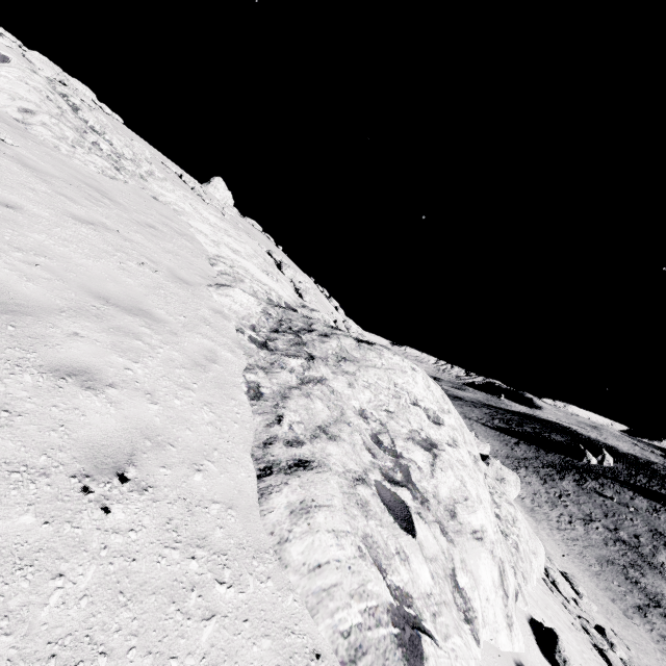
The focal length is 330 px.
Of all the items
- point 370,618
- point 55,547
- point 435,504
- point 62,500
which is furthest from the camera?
point 435,504

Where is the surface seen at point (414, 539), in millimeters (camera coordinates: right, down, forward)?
(1248, 3155, 5086)

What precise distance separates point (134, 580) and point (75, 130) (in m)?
15.4

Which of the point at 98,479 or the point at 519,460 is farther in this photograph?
the point at 519,460

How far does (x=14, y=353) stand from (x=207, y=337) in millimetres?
3145

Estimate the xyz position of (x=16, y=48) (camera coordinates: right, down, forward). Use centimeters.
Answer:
(-1748, -1570, 1838)

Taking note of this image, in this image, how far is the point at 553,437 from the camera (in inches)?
2670

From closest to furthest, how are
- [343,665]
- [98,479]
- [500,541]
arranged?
[98,479] → [343,665] → [500,541]

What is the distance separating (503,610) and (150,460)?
6968 millimetres

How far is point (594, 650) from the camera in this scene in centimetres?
1101

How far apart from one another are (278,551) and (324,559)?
0.52 m

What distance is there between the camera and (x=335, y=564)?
12.3 feet

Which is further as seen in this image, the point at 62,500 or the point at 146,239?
the point at 146,239

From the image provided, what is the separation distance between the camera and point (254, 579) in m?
3.23

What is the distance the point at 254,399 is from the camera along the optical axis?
18.8 ft

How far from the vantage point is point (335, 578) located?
3.64 metres

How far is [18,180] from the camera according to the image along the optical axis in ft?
21.9

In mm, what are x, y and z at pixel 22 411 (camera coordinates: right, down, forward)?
(-2724, 689, 2920)

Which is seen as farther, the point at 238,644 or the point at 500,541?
the point at 500,541

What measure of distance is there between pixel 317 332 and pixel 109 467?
6.53m

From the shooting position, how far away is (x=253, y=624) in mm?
2895

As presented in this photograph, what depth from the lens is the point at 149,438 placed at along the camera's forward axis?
3.64 meters

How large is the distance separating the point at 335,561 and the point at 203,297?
616cm
